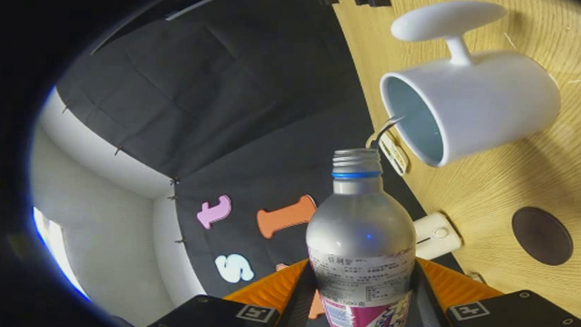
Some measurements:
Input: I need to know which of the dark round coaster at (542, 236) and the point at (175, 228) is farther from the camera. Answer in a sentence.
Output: Between the point at (175, 228) and the dark round coaster at (542, 236), the one that lies farther from the camera is the point at (175, 228).
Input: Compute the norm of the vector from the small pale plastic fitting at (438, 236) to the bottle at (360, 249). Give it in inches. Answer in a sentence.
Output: The distance separating the small pale plastic fitting at (438, 236) and the bottle at (360, 249) is roughly 16.4 in.
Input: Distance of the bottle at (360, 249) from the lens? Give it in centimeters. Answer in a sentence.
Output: Measured from the camera, the bottle at (360, 249) is 9.4 cm away.
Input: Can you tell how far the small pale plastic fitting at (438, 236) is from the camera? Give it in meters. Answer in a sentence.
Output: The range from the camera to the small pale plastic fitting at (438, 236) is 0.382 m.
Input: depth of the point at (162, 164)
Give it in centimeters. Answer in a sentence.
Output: The point at (162, 164) has a depth from the camera of 108.2 cm.
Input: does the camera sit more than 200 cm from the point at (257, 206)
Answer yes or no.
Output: no
